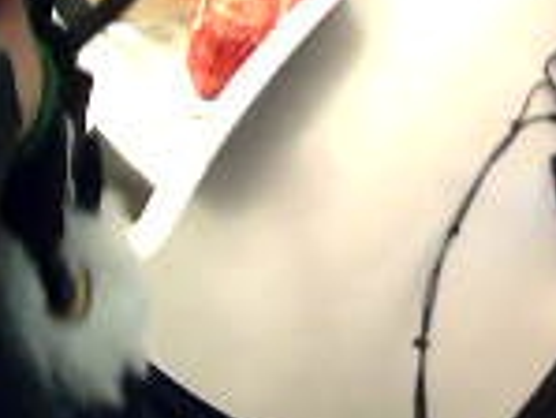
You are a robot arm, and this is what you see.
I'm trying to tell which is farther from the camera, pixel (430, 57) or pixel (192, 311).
pixel (192, 311)

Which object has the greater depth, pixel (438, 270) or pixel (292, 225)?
pixel (292, 225)

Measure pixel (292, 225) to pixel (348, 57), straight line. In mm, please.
197

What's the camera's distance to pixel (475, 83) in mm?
233

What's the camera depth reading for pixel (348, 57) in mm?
275

